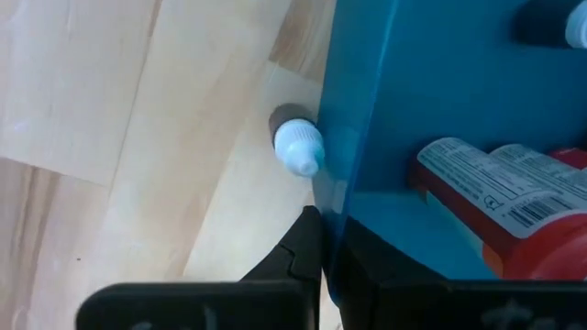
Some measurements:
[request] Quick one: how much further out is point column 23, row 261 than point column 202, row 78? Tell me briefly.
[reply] by 2.2 centimetres
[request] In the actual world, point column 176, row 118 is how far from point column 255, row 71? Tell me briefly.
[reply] About 3.9 centimetres apart.
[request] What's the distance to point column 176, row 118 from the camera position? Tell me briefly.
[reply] 12.6 centimetres.
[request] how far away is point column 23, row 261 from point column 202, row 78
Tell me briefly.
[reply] Somewhere around 12.6 centimetres.
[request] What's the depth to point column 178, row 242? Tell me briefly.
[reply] Point column 178, row 242 sits about 15.1 centimetres away.
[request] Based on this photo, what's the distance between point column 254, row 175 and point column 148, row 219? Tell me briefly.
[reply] roughly 5.6 centimetres
